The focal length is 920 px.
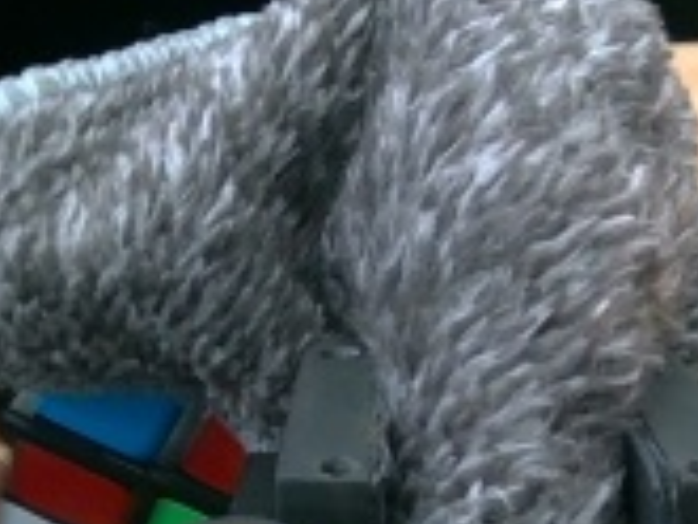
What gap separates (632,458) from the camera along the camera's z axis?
0.08m

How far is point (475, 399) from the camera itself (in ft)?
0.26

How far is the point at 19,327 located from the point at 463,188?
4.9 cm

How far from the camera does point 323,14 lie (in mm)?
95

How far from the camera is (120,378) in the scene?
10.2 centimetres

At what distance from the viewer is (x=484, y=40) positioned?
0.09 m

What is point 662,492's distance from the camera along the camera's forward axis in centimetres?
7.0

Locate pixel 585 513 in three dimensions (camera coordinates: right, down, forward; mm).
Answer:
(20, 21, 75)

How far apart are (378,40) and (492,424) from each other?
0.04 meters

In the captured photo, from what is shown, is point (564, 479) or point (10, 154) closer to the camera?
point (564, 479)

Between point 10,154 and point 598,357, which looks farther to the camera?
point 10,154

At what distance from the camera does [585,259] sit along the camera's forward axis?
81 mm

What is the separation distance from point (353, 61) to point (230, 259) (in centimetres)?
2.3

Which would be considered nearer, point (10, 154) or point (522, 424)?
point (522, 424)

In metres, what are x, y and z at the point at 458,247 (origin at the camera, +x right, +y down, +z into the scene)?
(0.010, -0.001, 0.083)

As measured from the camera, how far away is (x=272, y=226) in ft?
0.31

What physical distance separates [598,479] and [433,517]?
1.4 centimetres

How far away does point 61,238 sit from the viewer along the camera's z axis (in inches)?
3.82

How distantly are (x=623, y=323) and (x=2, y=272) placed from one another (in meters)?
0.06

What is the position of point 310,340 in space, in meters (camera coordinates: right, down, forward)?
(-0.004, 0.008, 0.095)
